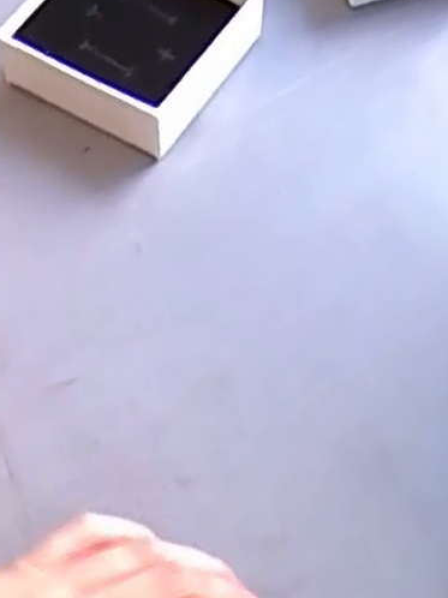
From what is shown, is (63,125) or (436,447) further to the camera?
(63,125)

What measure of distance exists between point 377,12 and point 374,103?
58mm

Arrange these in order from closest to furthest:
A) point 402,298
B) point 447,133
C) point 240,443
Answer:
point 240,443 < point 402,298 < point 447,133

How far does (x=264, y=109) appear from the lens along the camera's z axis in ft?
1.444

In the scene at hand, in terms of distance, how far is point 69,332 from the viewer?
0.381 meters

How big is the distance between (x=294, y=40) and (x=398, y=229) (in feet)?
0.383

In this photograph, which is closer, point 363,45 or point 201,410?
point 201,410

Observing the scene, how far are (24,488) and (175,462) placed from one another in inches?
2.22

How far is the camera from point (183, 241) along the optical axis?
1.315 feet

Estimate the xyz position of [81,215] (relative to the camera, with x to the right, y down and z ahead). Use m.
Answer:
(-0.062, -0.036, 0.411)

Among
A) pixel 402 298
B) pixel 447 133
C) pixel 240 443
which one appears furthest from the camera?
pixel 447 133

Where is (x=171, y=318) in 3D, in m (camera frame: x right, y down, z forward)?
(-0.021, 0.008, 0.384)

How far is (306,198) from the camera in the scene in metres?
0.418

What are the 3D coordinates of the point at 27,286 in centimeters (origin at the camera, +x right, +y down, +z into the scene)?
(-8.2, -0.5, 39.2)

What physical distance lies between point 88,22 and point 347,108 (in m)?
0.127

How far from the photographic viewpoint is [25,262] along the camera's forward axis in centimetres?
39.8

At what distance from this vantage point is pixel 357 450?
36.0 cm

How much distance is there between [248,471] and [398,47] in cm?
23.1

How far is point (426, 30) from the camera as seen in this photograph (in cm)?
47.1

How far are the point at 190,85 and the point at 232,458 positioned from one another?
0.166 meters

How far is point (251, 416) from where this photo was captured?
36.4cm

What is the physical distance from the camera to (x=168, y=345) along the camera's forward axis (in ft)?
1.240

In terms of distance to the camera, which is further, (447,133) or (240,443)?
(447,133)
